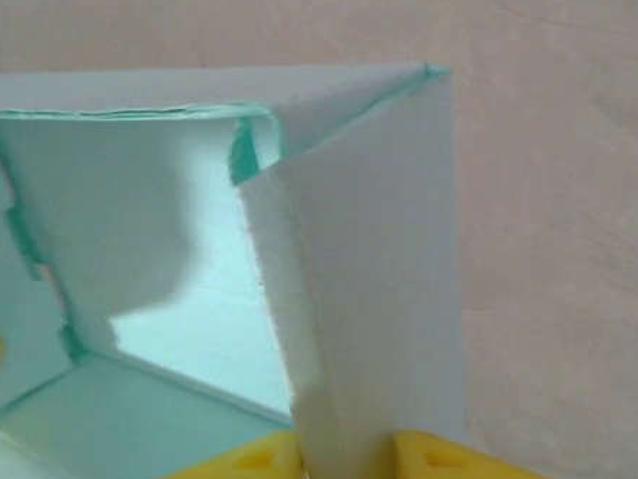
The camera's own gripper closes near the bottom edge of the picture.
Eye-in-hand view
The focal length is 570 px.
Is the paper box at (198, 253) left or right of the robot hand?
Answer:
left
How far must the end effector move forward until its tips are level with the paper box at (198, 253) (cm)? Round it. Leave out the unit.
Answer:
6
